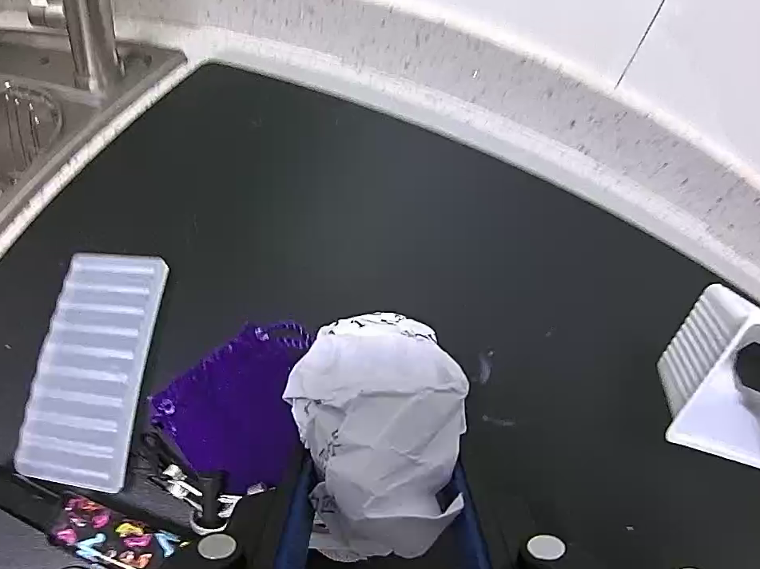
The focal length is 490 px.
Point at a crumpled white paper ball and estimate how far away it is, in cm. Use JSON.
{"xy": [380, 424], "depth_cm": 10.5}
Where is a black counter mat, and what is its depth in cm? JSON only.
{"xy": [344, 233], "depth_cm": 25.3}
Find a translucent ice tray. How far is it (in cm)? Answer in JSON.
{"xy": [93, 369], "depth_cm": 18.0}
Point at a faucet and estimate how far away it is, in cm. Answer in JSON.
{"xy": [81, 1], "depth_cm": 23.0}
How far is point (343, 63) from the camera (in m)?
0.34
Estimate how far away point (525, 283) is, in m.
0.26
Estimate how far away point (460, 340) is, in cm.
23.3
